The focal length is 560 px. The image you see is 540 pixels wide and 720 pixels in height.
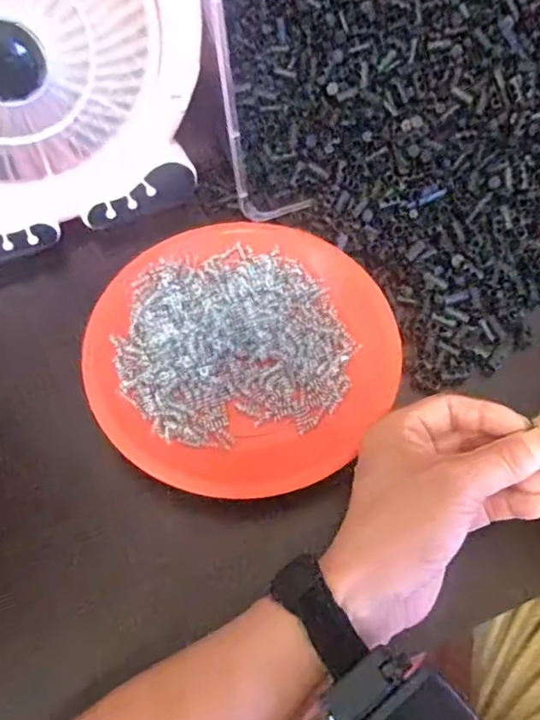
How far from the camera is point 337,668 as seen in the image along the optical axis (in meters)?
0.241

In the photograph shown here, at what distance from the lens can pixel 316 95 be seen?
42.4cm

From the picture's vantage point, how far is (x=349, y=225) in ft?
1.366

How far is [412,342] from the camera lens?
1.257 ft

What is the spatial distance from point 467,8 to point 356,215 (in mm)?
177

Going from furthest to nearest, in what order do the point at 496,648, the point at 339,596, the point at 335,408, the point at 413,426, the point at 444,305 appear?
the point at 496,648
the point at 444,305
the point at 335,408
the point at 413,426
the point at 339,596

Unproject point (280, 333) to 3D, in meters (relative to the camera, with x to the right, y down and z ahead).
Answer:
(0.007, -0.018, 0.374)

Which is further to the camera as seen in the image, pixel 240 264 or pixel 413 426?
pixel 240 264

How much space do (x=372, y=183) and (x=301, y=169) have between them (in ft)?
0.178

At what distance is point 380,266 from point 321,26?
0.188m

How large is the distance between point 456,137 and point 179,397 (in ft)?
0.942

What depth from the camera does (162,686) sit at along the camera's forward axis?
0.239m

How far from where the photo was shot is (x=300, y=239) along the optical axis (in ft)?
1.318

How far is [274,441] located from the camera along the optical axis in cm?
34.8

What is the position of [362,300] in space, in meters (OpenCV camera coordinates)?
(0.063, -0.040, 0.378)

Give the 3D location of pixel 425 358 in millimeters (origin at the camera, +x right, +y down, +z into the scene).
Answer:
(104, -1, 377)

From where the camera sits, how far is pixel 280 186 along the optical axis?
419 mm

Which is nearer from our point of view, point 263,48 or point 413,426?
point 413,426

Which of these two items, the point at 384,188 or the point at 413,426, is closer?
the point at 413,426

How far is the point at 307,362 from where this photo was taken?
0.368 metres

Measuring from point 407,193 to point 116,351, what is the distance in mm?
242

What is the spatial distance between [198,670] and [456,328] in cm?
26.7

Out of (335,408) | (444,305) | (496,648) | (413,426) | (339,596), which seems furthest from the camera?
(496,648)
